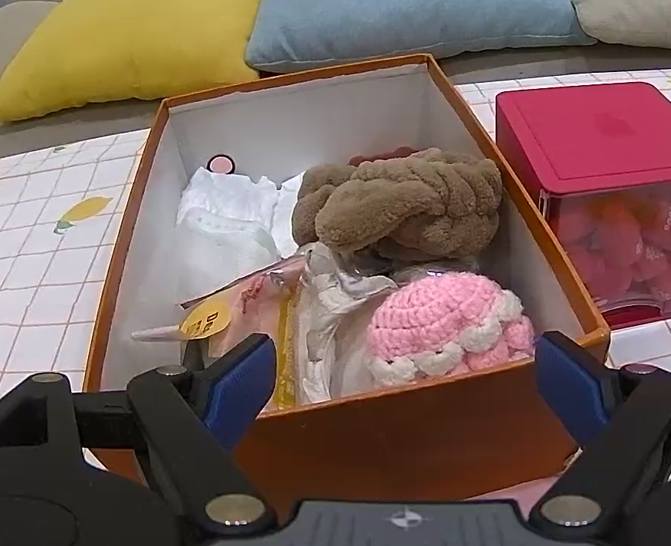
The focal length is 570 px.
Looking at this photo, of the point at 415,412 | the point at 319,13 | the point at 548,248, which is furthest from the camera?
the point at 319,13

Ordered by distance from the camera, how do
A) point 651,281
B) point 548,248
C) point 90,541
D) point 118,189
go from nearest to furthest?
1. point 90,541
2. point 548,248
3. point 651,281
4. point 118,189

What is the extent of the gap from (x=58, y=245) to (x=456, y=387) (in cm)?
43.2

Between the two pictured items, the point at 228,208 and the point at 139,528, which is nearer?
the point at 139,528

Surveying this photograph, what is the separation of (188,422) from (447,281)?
0.199 metres

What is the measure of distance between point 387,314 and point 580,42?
0.564 metres

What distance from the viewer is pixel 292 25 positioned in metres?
0.635

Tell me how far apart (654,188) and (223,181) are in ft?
1.039

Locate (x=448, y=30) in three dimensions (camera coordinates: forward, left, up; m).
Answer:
(0.627, -0.130, 0.286)

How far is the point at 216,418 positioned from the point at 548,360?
7.5 centimetres

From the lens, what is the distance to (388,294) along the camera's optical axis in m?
0.278

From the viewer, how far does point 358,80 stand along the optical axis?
16.66 inches

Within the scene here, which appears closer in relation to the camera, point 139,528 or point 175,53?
point 139,528

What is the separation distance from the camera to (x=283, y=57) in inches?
25.36

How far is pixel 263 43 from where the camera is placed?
2.103ft

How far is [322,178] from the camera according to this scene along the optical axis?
0.345 meters

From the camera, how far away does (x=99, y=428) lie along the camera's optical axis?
9.4cm

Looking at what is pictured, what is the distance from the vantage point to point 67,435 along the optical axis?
0.080 metres

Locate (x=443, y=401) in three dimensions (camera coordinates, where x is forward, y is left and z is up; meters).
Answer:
(0.208, -0.039, -0.048)

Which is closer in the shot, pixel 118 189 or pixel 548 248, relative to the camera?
pixel 548 248

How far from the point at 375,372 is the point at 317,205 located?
114mm

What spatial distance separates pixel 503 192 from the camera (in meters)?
0.295

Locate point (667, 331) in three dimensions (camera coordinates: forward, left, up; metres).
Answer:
(0.328, -0.214, -0.043)
